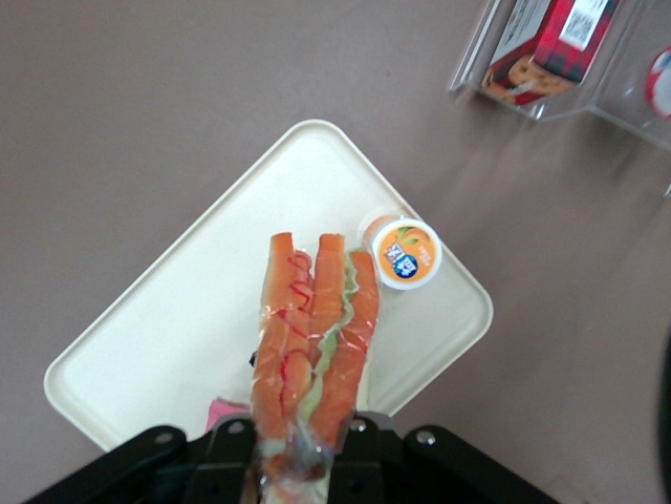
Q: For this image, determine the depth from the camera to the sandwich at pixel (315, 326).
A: Approximately 0.15 metres.
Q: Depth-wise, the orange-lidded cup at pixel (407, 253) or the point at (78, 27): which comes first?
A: The orange-lidded cup at pixel (407, 253), it seems.
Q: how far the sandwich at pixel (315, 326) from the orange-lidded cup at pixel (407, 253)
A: I get 0.16 metres.
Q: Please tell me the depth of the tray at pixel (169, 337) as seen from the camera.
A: Estimated at 0.39 metres.
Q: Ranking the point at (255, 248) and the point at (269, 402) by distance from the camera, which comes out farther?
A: Farther: the point at (255, 248)
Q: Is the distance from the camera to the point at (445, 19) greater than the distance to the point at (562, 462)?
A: no
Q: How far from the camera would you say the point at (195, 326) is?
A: It's about 0.39 metres away.
